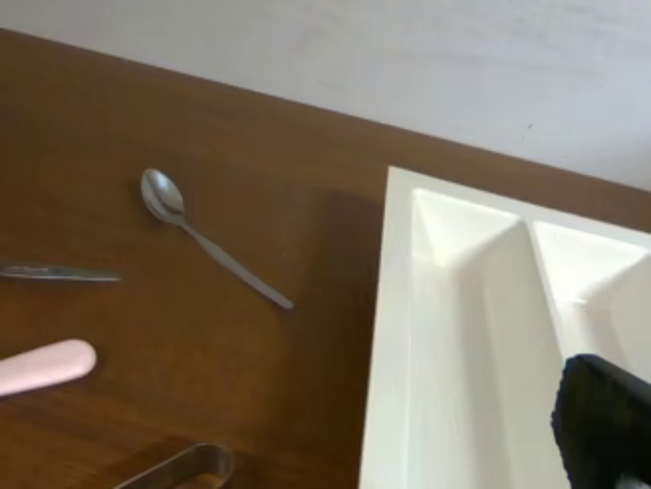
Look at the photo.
The side-to-side move that centers the gripper on the steel spoon at 163,199 is 6.3 cm to the left.
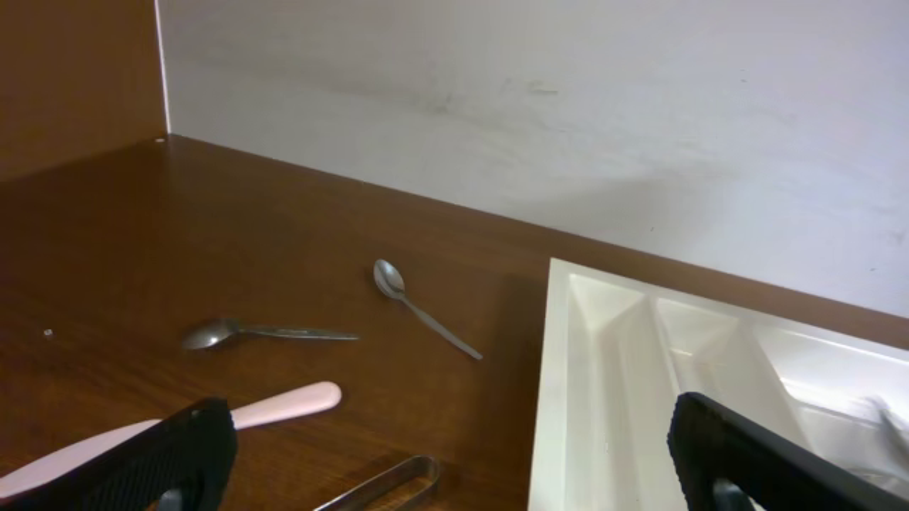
The side-to-side move that centers the gripper on the slim silver utensil at 389,281 is 6.3 cm to the left.
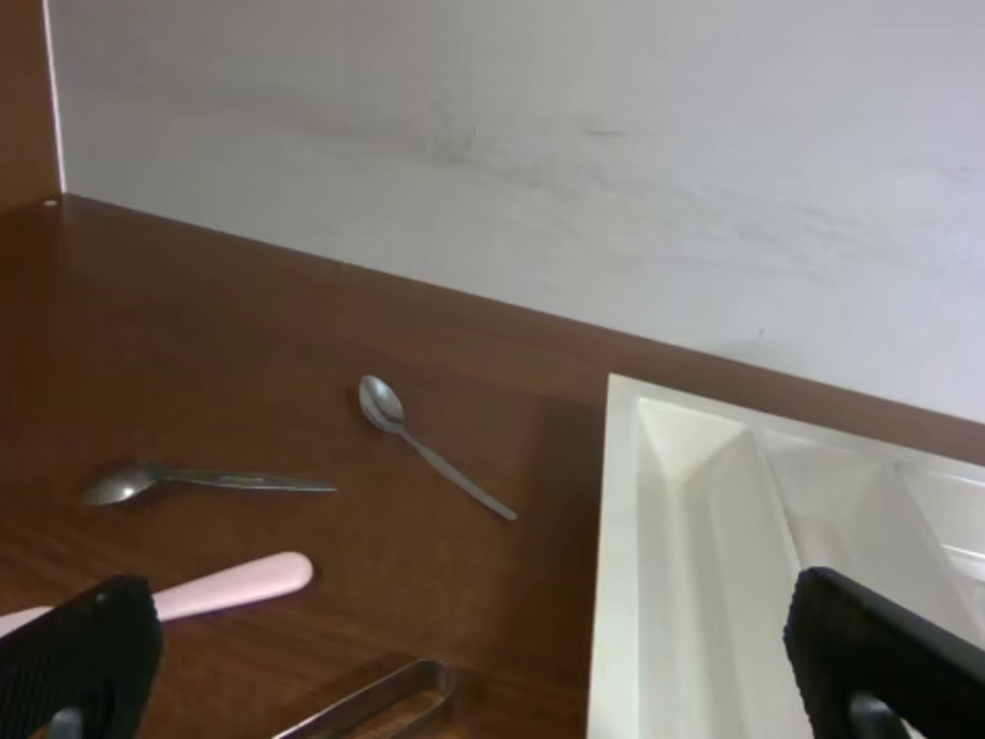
The side-to-side move that centers the gripper on the steel spoon at 382,407 is 6.3 cm to the left.
